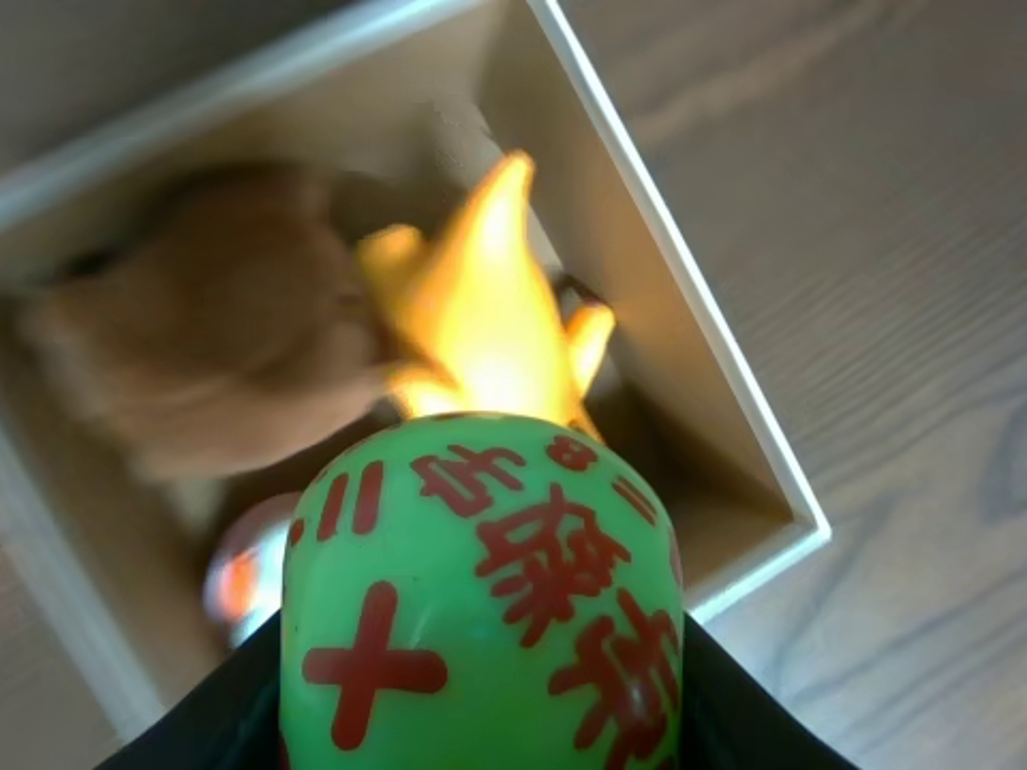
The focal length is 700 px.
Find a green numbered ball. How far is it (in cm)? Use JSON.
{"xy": [486, 584], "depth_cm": 6.3}
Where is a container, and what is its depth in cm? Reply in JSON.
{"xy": [409, 86], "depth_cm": 22.4}
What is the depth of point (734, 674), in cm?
6.6
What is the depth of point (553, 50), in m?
0.185
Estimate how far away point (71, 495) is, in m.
0.202
